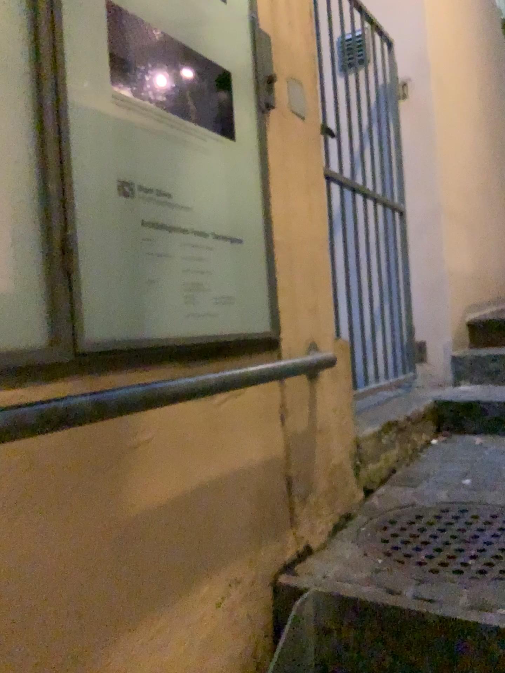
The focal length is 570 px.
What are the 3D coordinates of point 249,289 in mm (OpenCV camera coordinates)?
(-3, -90, 1276)

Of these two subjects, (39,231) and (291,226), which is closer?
(39,231)

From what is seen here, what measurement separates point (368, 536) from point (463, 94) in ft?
11.6

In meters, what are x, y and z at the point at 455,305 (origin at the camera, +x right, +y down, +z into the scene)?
(1.09, -0.13, 3.05)

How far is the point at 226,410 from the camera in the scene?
1183 millimetres

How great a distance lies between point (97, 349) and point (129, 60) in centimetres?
76

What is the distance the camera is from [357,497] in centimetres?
170

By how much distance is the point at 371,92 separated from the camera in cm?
282

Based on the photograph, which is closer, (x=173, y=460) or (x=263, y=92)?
(x=173, y=460)

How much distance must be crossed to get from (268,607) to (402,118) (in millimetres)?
2450

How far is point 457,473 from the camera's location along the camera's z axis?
1.93 metres

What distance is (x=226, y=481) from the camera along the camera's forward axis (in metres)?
1.15

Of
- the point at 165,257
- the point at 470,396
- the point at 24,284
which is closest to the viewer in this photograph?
the point at 24,284

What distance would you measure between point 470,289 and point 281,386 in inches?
83.8

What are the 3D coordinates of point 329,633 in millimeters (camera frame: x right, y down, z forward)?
(162, 636, 1183)

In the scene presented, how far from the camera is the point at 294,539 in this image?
1.37 metres

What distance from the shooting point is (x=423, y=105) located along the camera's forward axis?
283 centimetres

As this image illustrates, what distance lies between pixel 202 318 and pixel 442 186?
2280mm

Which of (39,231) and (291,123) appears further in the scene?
(291,123)

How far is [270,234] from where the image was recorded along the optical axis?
1.37 meters

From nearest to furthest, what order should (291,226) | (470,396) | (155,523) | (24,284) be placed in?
(24,284) < (155,523) < (291,226) < (470,396)

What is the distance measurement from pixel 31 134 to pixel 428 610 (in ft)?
3.58

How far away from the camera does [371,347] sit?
242 cm
